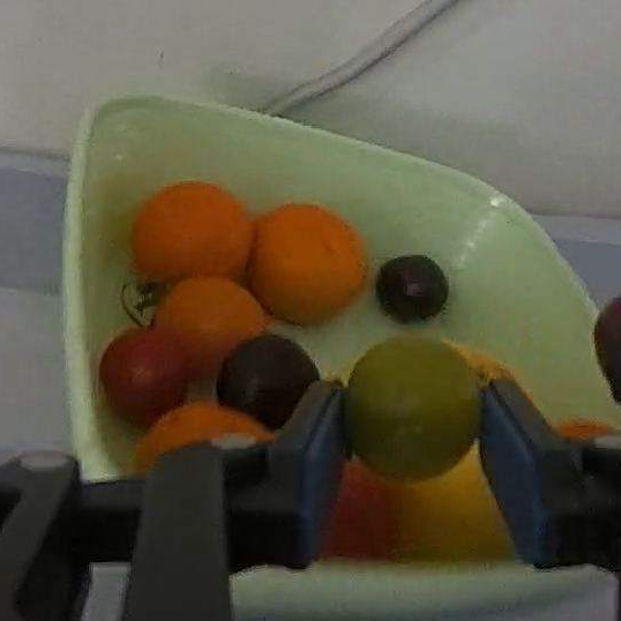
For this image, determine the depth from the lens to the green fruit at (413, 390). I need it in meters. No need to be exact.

Estimated at 0.14 m.

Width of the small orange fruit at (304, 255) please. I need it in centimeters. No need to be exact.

Somewhere near 4 cm.

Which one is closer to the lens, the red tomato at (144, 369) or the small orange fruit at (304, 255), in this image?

Closer: the red tomato

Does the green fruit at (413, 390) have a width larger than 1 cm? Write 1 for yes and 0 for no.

1

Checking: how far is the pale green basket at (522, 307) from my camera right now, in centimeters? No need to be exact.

I'd estimate 31 cm.

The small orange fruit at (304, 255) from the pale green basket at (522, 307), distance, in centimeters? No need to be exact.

Roughly 8 cm.

